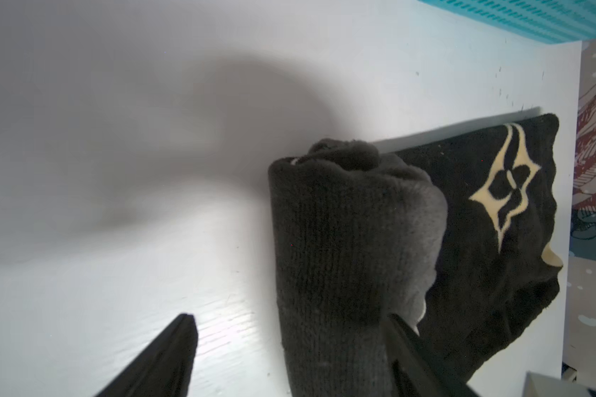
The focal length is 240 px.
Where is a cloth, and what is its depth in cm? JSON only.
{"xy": [490, 167], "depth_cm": 25.7}
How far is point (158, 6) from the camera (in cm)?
12.8
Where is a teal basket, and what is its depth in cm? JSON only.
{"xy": [549, 11], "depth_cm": 22.0}
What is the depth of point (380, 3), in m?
0.195
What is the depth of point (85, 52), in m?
0.116
